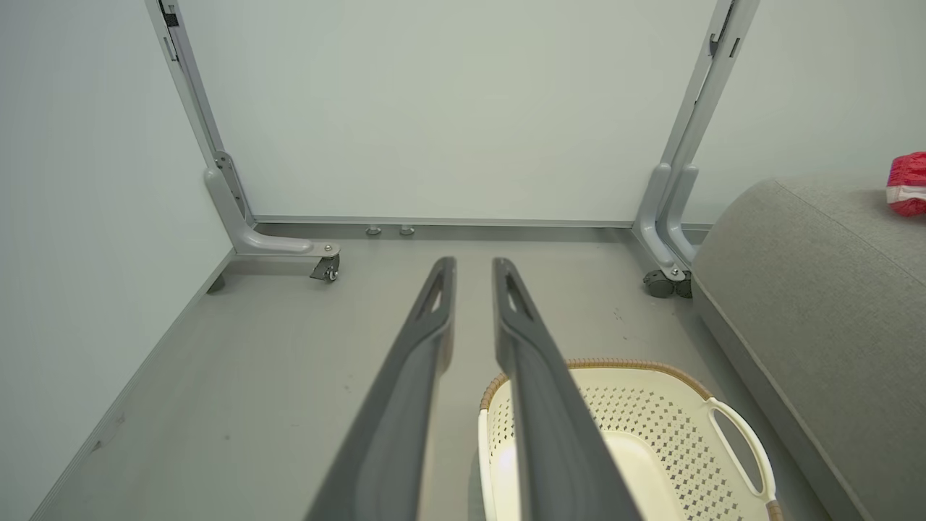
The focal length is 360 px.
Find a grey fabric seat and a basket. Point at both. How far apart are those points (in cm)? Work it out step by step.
Grey fabric seat: pixel (808, 284), depth: about 45.1 cm
Basket: pixel (651, 404), depth: about 48.9 cm
Gap across the image: about 25.8 cm
Depth gap = 48.9 - 45.1 = 3.8 cm
Total distance = sqrt(gap across the image^2 + depth gap^2) = sqrt(25.8^2 + 3.8^2) = 26.1 cm
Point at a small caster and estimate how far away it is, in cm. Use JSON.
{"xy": [660, 286], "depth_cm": 77.7}
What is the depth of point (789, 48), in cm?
66.3
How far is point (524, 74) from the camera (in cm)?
67.8
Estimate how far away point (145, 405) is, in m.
0.548
